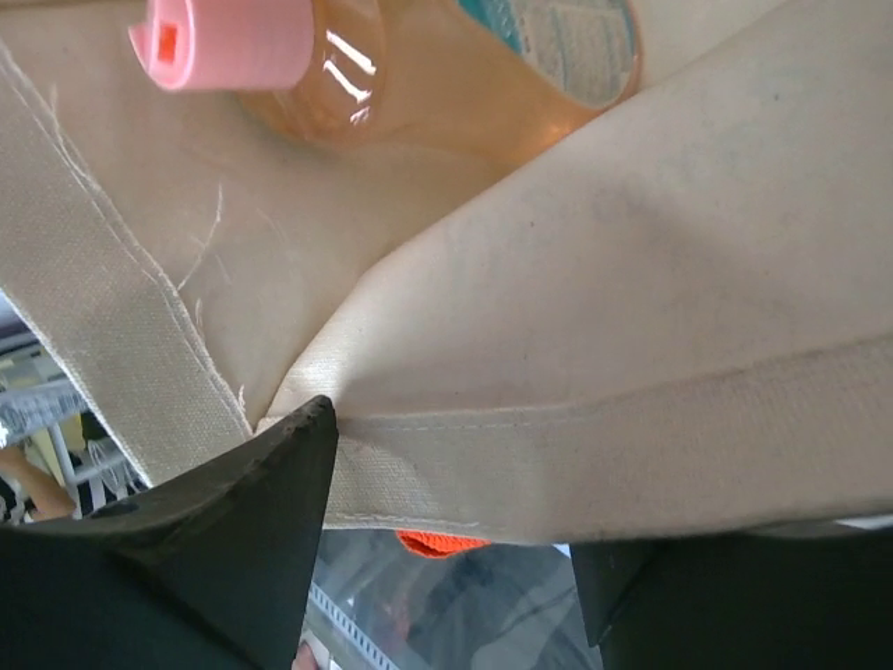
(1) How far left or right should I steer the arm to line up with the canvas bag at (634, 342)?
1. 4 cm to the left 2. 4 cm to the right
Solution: 2.
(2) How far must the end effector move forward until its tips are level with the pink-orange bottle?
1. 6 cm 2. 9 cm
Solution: 2.
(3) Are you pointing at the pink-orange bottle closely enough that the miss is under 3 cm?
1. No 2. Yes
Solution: 1.
